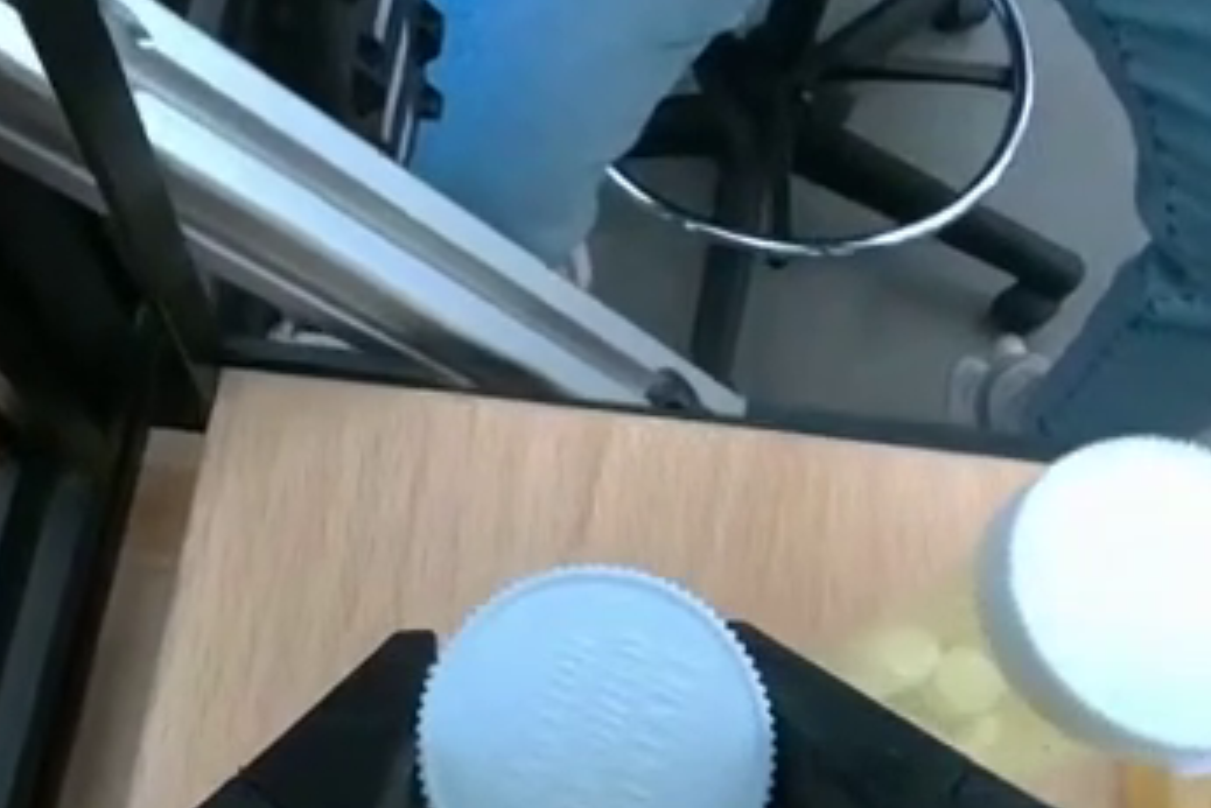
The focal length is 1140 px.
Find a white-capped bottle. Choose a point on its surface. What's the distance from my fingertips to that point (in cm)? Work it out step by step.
Where the fingertips would meet: pixel (559, 684), depth ≈ 10.9 cm
White-capped bottle: pixel (593, 736), depth ≈ 8.5 cm
Ahead = object depth - fingertip depth = 8.5 - 10.9 = -2.4 cm
Right of the fingertips ≈ 0.0 cm
Down from the fingertips ≈ 0.0 cm
Straight-line distance = √(ahead² + right² + down²) = √((-2.4)² + 0.0² + 0.0²) = 2.4 cm
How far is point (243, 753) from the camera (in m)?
0.146
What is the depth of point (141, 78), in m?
0.133
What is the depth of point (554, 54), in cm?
42.6
